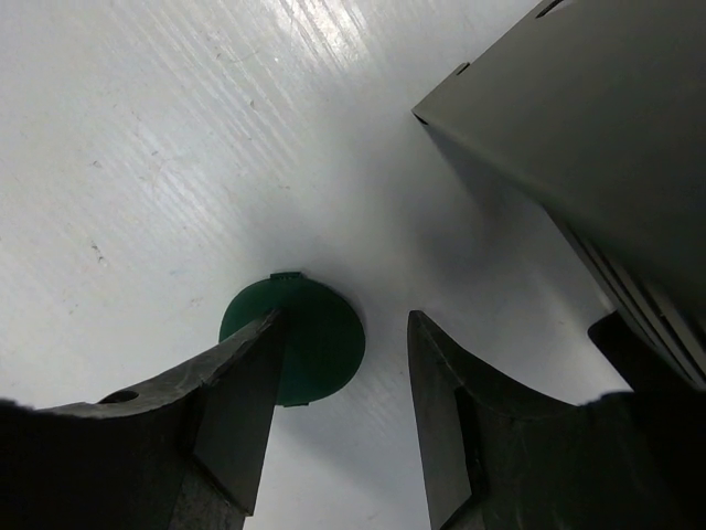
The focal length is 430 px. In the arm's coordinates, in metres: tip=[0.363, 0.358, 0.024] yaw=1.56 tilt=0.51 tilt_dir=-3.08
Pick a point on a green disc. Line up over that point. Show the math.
Green disc: at (324, 336)
Going straight down, the gripper lands at: (346, 314)
Error right in the picture ~ -0.008 m
Error up in the picture ~ -0.009 m
Picture right, in the arm's axes = (cos(yaw), sin(yaw)) = (cos(1.56), sin(1.56)) = (0.011, 1.000)
Picture up, in the arm's axes = (-sin(yaw), cos(yaw)) = (-1.000, 0.011)
Move = error right * picture right + error up * picture up = -0.008 * (0.011, 1.000) + (-0.009) * (-1.000, 0.011) = (0.009, -0.008) m
Target = tip + move = (0.363, 0.358) + (0.009, -0.008) = (0.372, 0.350) m
Length of the move = sqrt(0.009**2 + (-0.008)**2) = 0.012 m
Already lined up (within 0.02 m)? 0.012 < 0.02, so yes
